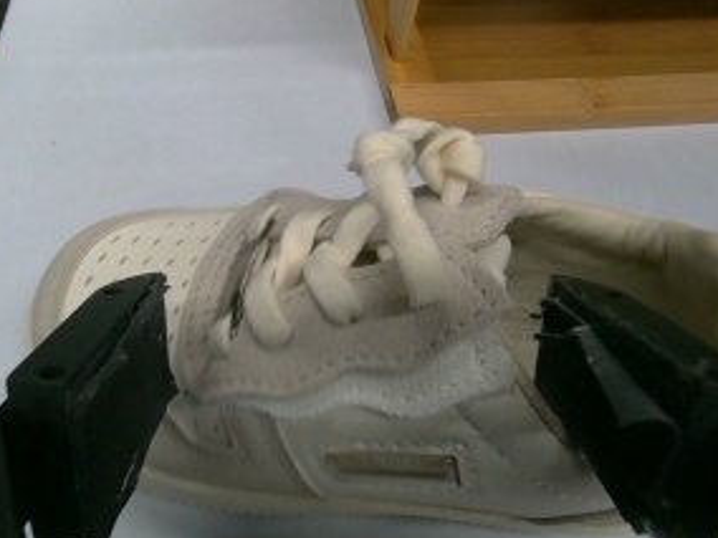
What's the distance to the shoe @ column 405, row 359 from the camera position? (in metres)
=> 0.097m.
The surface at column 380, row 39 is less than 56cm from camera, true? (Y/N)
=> Y.
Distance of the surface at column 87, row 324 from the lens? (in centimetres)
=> 7.5cm.
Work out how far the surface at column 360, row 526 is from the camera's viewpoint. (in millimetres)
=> 135mm.
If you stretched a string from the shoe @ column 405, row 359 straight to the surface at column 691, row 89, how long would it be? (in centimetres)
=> 20.6cm.
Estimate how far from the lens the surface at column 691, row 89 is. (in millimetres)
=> 235mm.
